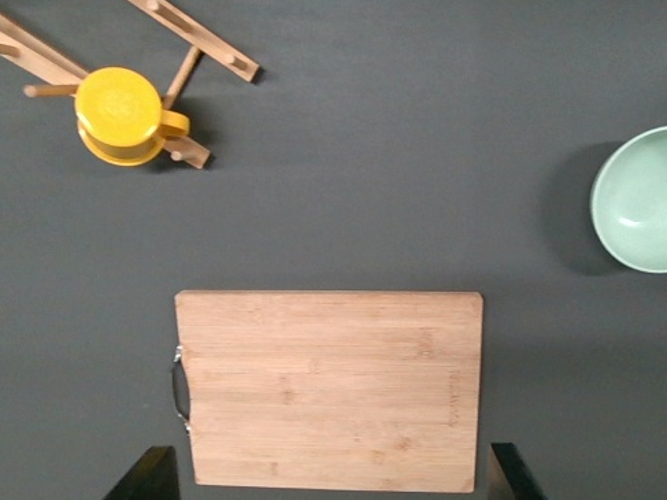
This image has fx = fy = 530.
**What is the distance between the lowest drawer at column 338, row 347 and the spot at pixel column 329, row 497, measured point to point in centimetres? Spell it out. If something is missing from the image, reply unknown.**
unknown

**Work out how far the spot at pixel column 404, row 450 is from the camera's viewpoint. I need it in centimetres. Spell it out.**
fifty-nine centimetres

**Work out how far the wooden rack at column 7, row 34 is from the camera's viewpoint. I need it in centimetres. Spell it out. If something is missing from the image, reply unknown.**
fifty-four centimetres

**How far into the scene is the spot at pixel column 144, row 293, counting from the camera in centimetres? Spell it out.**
sixty-one centimetres

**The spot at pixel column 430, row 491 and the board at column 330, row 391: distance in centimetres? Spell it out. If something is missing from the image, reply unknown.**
seventeen centimetres

